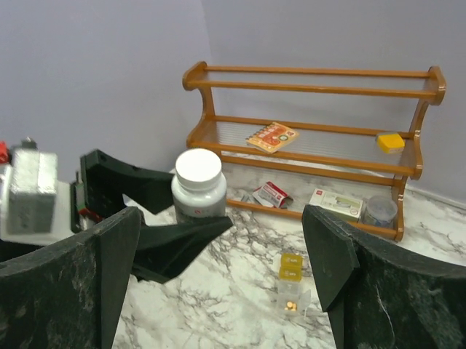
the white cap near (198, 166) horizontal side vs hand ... Left
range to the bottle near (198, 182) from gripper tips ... 86 millimeters
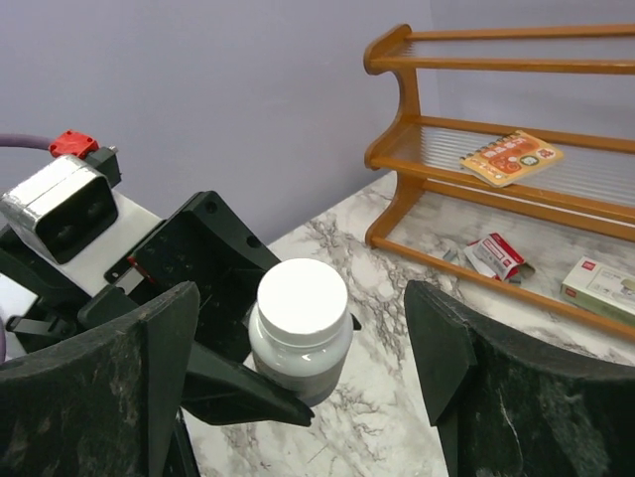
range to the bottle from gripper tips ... 18 millimeters
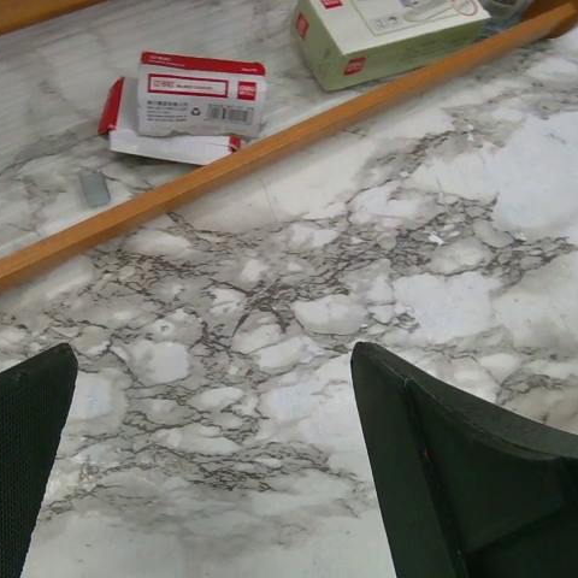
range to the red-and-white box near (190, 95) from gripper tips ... 161 millimeters
